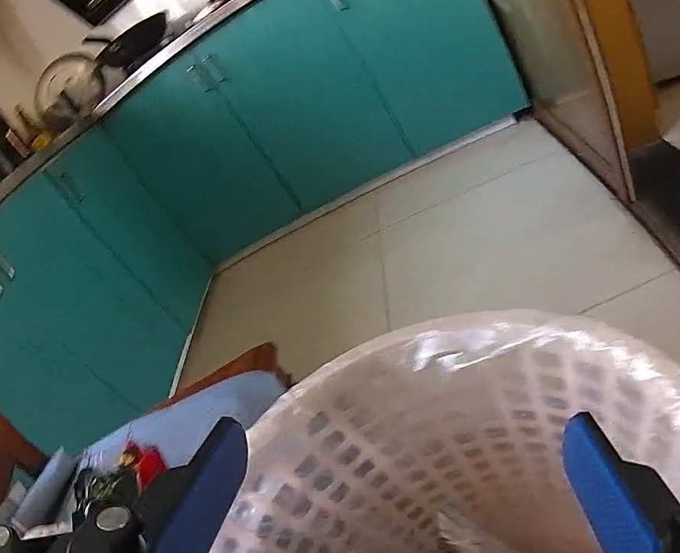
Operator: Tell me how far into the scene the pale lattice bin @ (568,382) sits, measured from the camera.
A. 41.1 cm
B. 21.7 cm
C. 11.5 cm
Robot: B. 21.7 cm
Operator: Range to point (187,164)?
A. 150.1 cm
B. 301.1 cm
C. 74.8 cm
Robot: A. 150.1 cm
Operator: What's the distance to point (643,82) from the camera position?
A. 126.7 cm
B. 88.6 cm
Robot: B. 88.6 cm
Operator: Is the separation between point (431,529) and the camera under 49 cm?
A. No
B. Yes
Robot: B. Yes
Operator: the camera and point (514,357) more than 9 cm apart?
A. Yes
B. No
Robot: A. Yes
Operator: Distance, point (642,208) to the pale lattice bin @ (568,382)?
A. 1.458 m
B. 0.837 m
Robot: B. 0.837 m
